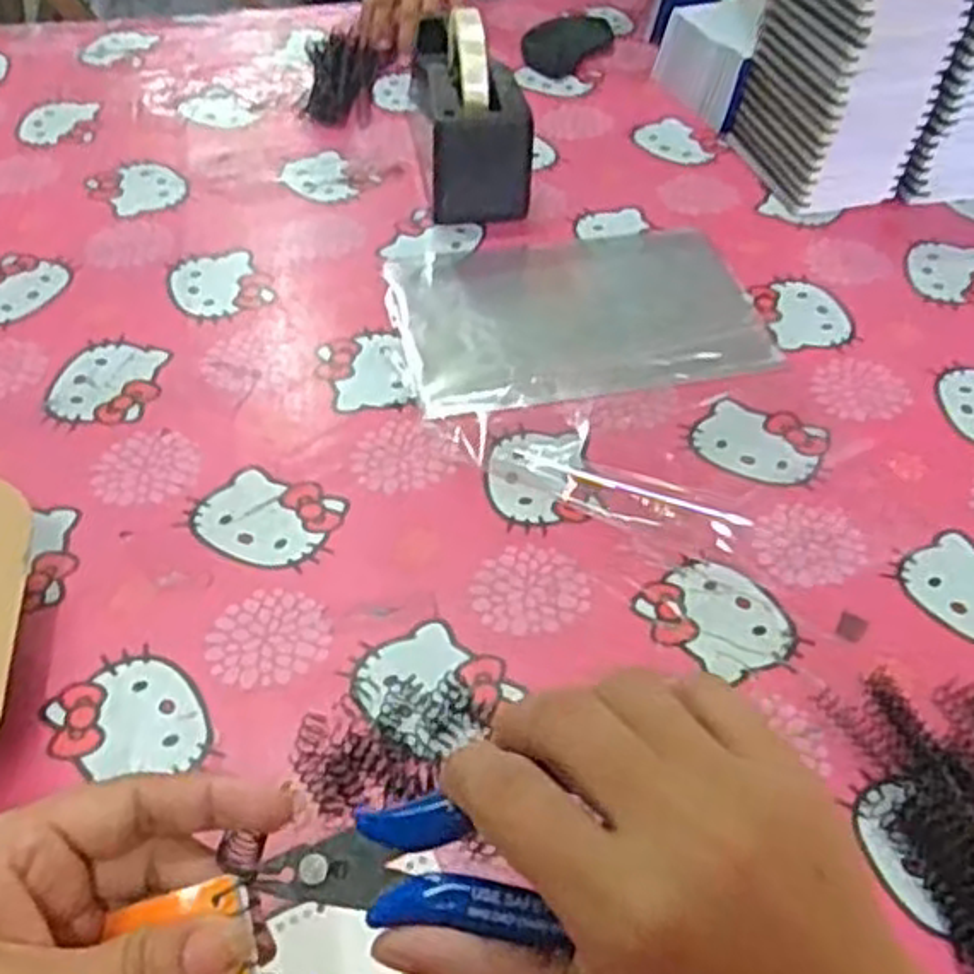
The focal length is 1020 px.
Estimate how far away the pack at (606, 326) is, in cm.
75.2
